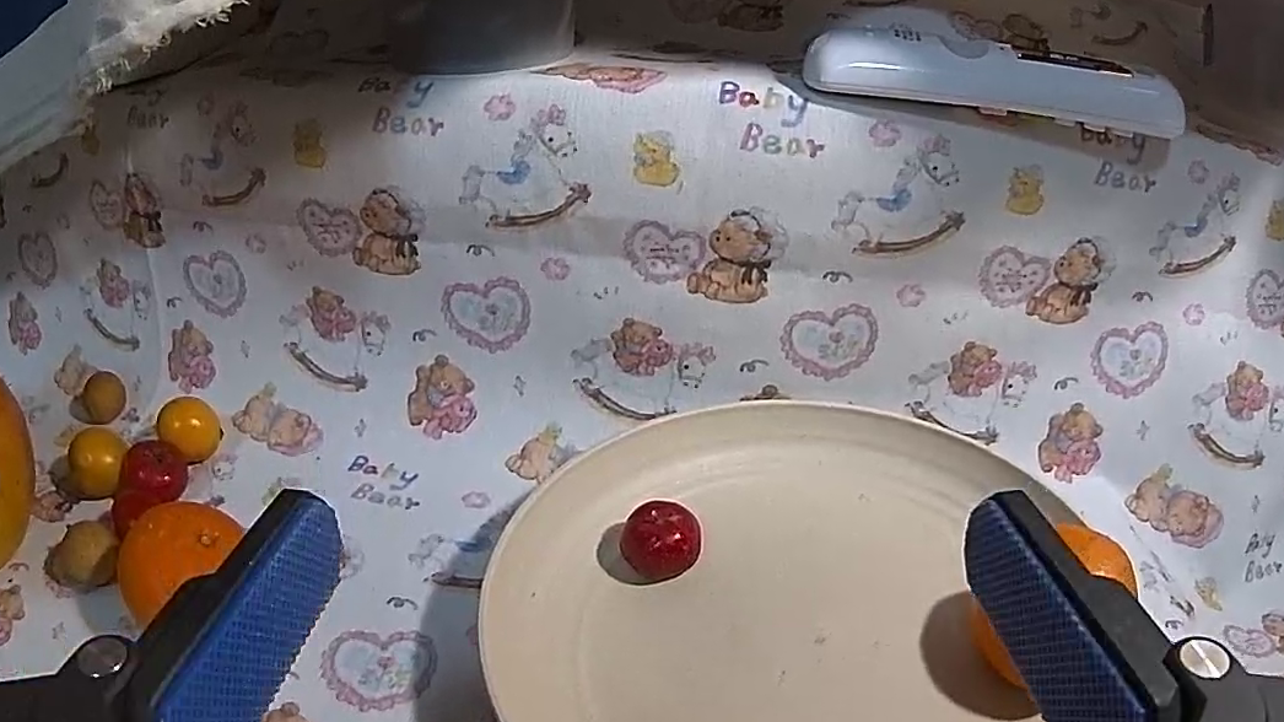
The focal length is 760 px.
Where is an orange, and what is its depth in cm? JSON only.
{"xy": [179, 543], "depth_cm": 18.1}
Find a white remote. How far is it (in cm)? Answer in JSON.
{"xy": [910, 55], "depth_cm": 23.6}
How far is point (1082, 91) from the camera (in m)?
0.22
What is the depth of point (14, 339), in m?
0.31
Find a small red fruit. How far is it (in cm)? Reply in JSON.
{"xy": [657, 537], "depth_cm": 22.7}
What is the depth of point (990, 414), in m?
0.28
